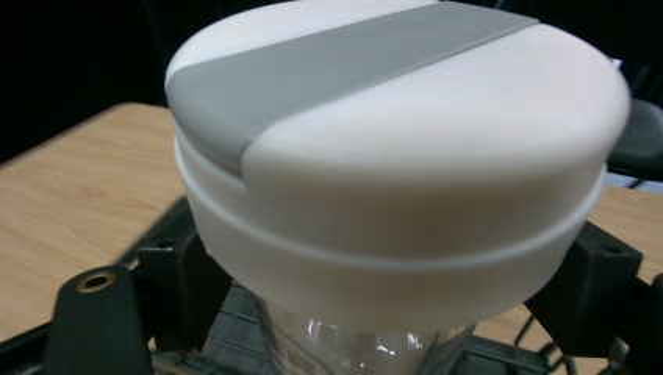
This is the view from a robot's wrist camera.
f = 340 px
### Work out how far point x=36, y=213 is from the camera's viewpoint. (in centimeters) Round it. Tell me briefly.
Approximately 35 cm.

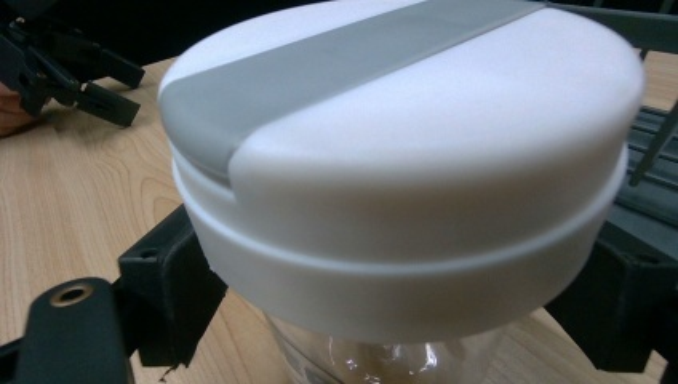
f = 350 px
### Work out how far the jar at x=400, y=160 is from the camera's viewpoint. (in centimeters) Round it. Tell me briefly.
Approximately 4 cm.

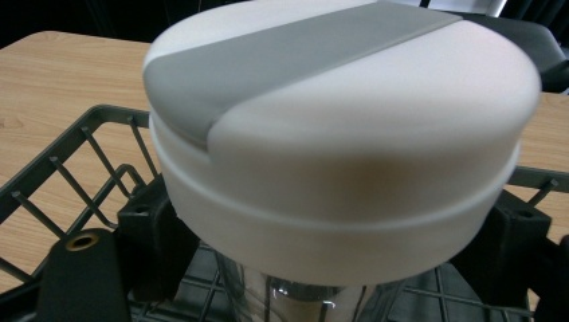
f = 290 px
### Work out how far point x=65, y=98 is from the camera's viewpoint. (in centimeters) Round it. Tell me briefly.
Approximately 32 cm.

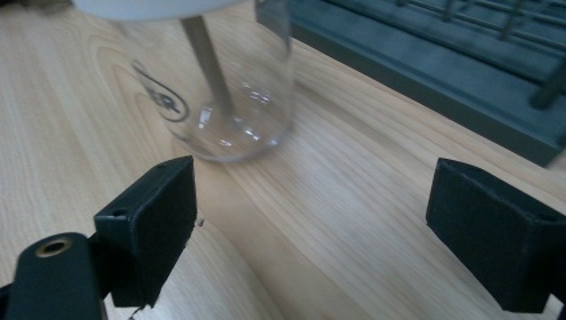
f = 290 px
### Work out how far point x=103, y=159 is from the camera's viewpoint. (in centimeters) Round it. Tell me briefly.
Approximately 17 cm.

